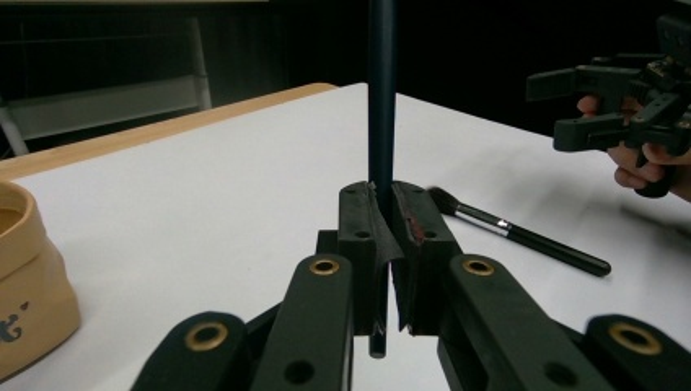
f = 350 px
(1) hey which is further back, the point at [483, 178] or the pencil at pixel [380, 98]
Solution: The farther one is the point at [483, 178].
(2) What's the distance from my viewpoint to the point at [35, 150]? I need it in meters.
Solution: Roughly 1.373 meters.
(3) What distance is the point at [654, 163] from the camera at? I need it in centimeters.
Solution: The camera is 29.1 centimeters from the point at [654, 163].
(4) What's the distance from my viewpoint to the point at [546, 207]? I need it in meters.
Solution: That's 0.338 meters.
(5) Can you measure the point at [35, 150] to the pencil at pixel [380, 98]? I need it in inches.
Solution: ~70.2 inches
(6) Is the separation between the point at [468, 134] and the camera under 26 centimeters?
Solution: nope
